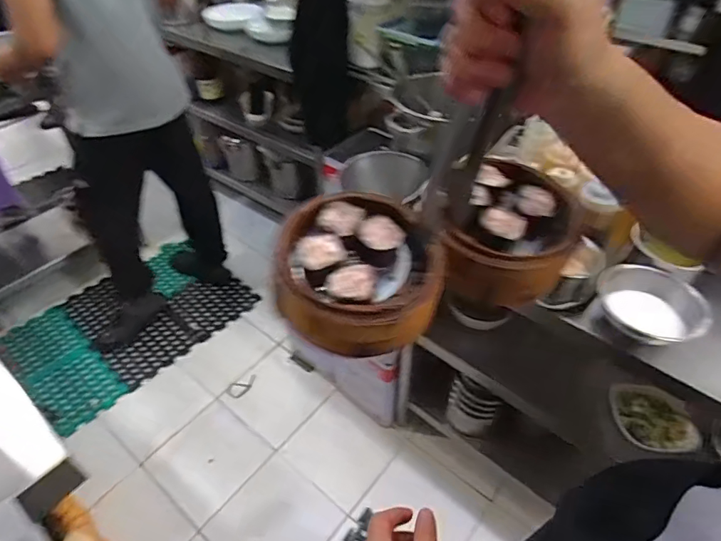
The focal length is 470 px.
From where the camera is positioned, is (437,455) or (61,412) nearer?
(437,455)

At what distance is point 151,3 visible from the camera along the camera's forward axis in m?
1.366

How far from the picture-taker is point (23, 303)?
1.983 meters

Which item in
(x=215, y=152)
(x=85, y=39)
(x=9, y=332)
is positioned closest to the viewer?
(x=85, y=39)

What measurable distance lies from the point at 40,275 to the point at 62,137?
23.93 inches

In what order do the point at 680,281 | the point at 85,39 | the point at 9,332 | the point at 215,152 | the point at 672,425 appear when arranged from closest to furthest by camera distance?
the point at 680,281
the point at 672,425
the point at 85,39
the point at 9,332
the point at 215,152

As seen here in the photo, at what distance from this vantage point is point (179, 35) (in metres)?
1.903

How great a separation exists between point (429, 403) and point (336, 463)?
1.156ft

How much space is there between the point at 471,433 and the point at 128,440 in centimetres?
111.8

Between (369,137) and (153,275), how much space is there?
116.4cm

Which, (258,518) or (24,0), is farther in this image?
(258,518)

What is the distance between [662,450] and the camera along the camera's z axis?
0.986 meters

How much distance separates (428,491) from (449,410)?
0.871 feet

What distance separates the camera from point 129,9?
4.333ft

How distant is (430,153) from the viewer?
46.01 inches

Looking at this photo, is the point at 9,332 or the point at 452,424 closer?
the point at 452,424

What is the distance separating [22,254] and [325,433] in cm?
167.3

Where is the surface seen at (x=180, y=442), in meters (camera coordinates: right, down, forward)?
(-0.592, 0.565, 1.551)

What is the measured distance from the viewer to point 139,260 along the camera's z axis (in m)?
2.033

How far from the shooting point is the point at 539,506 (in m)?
1.388

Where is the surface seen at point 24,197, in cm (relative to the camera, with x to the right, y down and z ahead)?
(-167.9, -36.3, 235.3)

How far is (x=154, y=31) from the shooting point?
143.8 centimetres

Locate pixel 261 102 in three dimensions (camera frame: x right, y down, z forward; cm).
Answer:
(-43.5, -73.5, 206.6)
